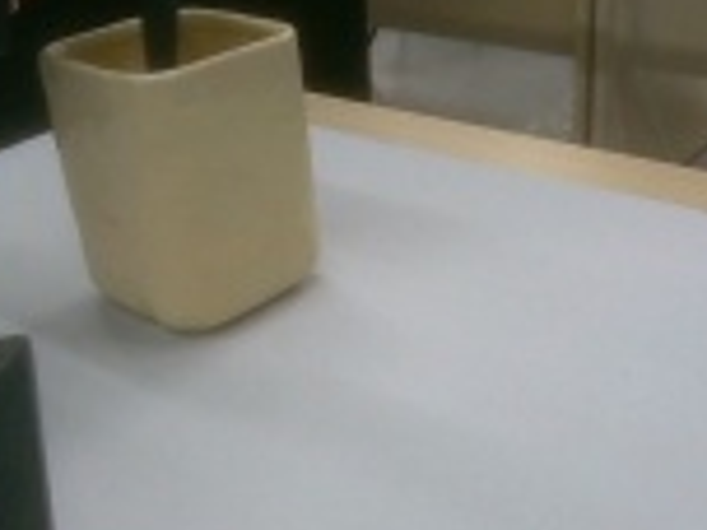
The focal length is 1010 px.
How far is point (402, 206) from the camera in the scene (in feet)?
1.676

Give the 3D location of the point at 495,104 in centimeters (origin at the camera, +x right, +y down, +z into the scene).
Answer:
(34.5, -38.5, 244.9)

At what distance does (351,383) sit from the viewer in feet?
1.229

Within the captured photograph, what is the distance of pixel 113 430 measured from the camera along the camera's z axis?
36.1 cm

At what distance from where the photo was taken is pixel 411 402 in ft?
1.187

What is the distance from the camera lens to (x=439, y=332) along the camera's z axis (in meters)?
0.401

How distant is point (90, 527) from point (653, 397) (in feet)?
0.639

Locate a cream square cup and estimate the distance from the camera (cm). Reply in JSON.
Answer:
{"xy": [188, 165], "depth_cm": 37.6}

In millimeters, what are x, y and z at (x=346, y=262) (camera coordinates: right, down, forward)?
(-3, -1, 460)

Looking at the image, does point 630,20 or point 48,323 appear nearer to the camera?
point 48,323

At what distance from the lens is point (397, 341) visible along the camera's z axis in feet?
1.308

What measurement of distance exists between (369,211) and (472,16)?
1.496 metres

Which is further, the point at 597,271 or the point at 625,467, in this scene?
the point at 597,271

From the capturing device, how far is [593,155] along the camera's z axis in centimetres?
60.9

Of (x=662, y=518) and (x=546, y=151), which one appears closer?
(x=662, y=518)

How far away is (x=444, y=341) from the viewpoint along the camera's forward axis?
396 mm

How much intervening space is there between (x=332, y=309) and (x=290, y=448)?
93mm

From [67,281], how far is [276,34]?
151mm
